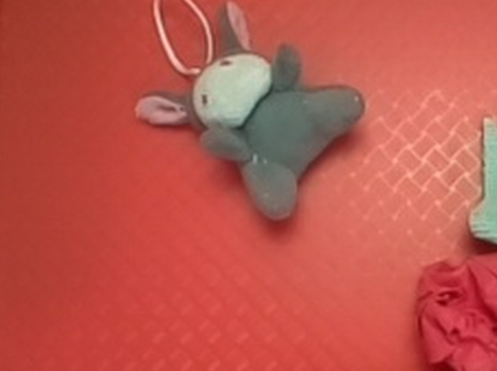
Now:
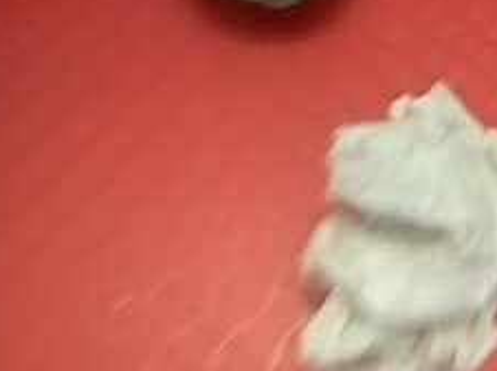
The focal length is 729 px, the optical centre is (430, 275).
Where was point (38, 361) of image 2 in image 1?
[487, 17]
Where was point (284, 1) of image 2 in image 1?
out of view
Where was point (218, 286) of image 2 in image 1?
out of view
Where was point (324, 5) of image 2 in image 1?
out of view
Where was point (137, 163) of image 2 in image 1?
out of view
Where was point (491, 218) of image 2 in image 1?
out of view
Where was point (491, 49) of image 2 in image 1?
out of view
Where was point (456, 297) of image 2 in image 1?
out of view
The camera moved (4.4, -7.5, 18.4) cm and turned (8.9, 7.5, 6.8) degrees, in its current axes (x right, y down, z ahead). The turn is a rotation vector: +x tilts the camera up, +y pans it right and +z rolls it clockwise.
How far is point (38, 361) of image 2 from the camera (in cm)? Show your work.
In image 1: (487, 17)
Lens distortion: too large to triangulate
Estimated depth ≈ 12.8 cm
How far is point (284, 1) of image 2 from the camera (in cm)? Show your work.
In image 1: out of view, so can't triangulate
Estimated depth ≈ 14.5 cm
